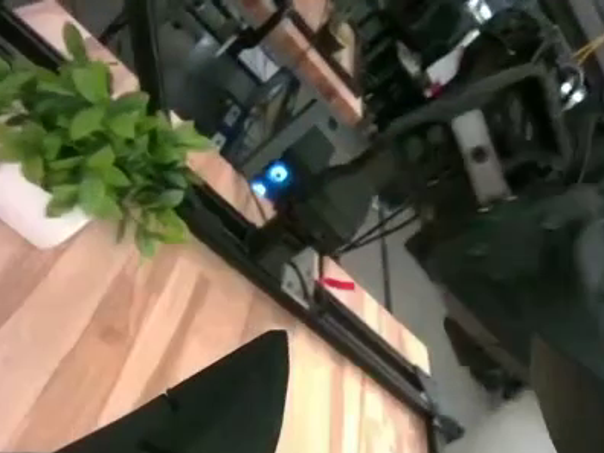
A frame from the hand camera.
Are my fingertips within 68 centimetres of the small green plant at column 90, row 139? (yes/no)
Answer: Yes.
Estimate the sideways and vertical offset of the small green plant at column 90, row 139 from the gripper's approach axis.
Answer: Left: 19.0 centimetres, then up: 2.4 centimetres.
